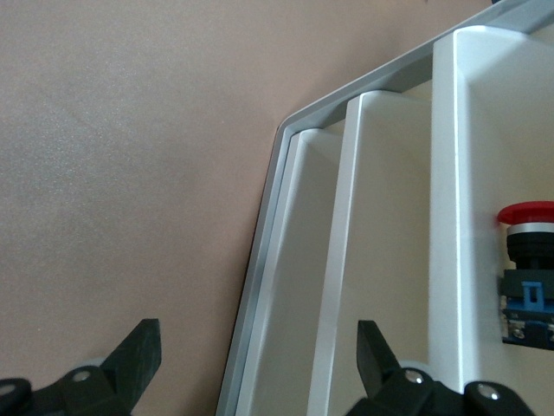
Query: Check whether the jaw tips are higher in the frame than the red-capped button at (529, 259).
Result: no
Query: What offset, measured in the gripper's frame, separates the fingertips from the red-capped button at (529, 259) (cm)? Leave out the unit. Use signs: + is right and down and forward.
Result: 14.2, -3.6, 1.5
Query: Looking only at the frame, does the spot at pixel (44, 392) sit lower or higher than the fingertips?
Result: lower
